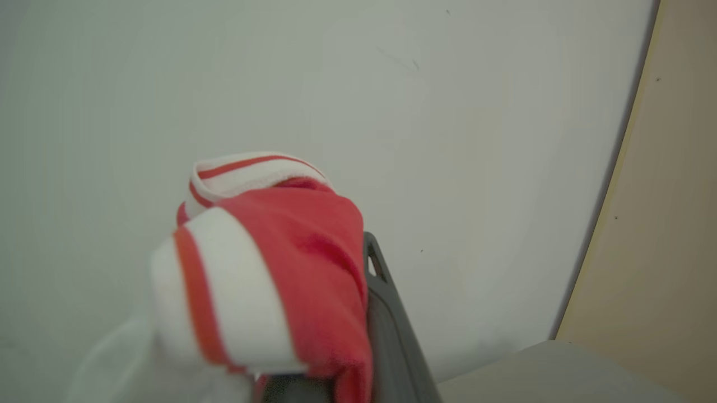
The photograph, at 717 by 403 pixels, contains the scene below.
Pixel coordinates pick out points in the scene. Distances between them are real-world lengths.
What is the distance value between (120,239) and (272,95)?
0.722ft

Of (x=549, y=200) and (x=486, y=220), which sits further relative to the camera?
(x=549, y=200)

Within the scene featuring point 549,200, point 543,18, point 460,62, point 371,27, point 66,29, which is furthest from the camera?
point 549,200

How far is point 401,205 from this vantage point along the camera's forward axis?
1.358 ft

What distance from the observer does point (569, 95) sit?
1.727ft

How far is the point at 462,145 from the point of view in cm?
42.8

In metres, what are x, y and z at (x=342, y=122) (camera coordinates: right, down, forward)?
(-0.019, -0.128, 0.345)

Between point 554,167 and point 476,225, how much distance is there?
24.0cm

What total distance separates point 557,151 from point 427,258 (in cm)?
37.3

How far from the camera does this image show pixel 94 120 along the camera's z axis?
239 mm

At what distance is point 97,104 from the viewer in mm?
237

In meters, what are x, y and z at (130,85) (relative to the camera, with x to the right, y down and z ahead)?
(-0.213, -0.130, 0.245)

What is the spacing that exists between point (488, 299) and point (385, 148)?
1.278ft

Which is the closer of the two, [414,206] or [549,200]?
[414,206]

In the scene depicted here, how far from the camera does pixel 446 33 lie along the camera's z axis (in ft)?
1.187

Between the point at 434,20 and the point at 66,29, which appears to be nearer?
the point at 66,29

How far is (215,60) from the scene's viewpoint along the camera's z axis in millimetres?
270

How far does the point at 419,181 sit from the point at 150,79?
34.3 cm

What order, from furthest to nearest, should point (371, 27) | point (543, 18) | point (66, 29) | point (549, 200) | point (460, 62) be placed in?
point (549, 200)
point (543, 18)
point (460, 62)
point (371, 27)
point (66, 29)

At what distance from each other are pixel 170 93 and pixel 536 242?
2.203ft

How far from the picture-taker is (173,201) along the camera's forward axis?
0.939 ft

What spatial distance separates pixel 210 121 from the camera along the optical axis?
11.16 inches

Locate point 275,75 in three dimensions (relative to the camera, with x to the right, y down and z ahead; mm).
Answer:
(-90, -164, 299)
